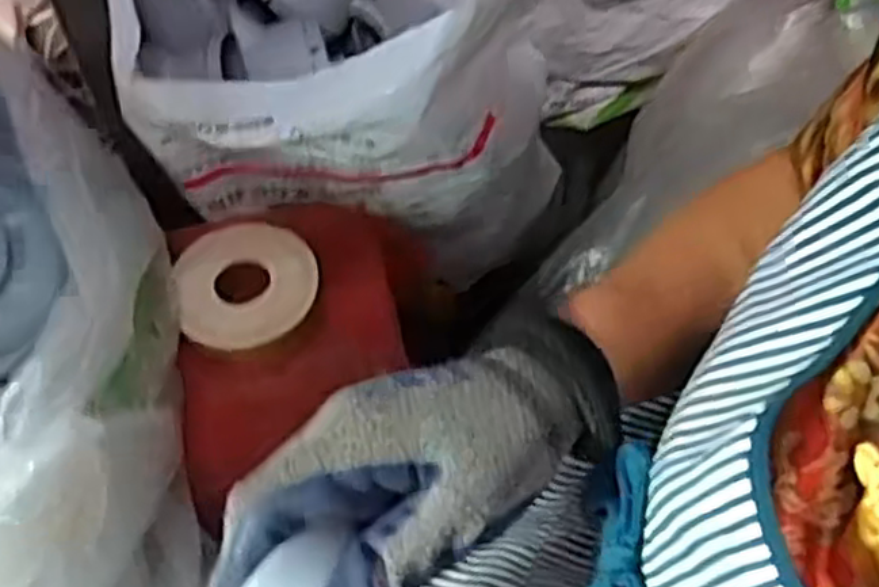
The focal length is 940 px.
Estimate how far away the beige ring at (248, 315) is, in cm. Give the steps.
Opposite edges: (173, 280), (319, 280)
Physical size ≈ 9.7 cm
Size in the image = 319 − 173 = 146 px
Depth = focal length × physical size / size in the image = 940 × 9.7 / 146 = 62.5 cm
